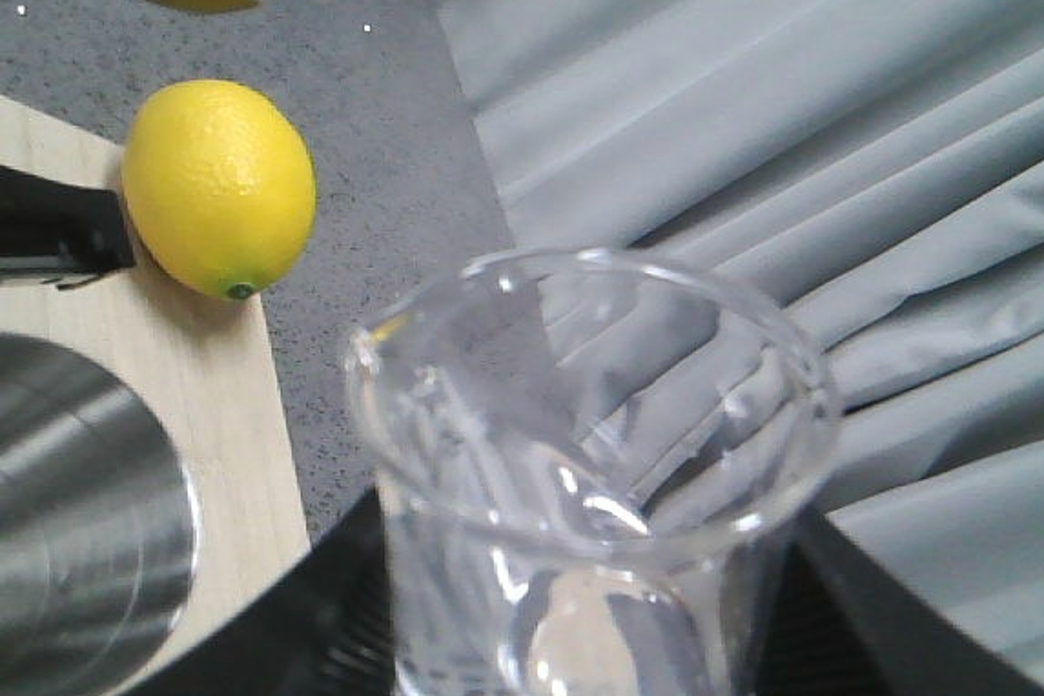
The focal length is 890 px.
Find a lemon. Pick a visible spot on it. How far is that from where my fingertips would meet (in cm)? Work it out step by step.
Where the fingertips would meet: pixel (594, 548), depth ≈ 11.7 cm
Lemon: pixel (215, 166), depth ≈ 30.2 cm
Ahead = object depth − fingertip depth = 30.2 − 11.7 = 18.5 cm
Right of the fingertips ≈ -12.6 cm
Down from the fingertips ≈ -7.9 cm
Straight-line distance = √(ahead² + right² + down²) = √(18.5² + (-12.6)² + (-7.9)²) = 23.7 cm
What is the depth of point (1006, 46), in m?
0.624
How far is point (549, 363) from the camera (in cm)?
10.9
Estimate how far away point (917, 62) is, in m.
0.640
